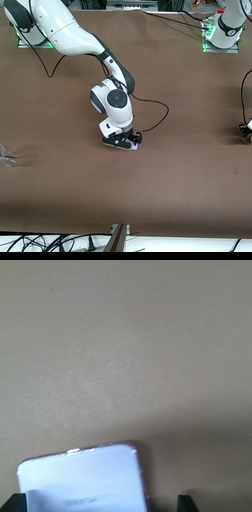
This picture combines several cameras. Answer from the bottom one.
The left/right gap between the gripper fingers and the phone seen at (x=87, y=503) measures 0.9 cm left.
